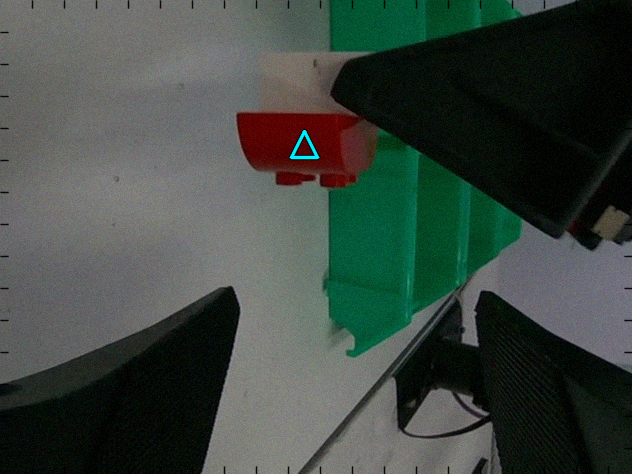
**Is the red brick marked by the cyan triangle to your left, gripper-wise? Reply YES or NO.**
YES

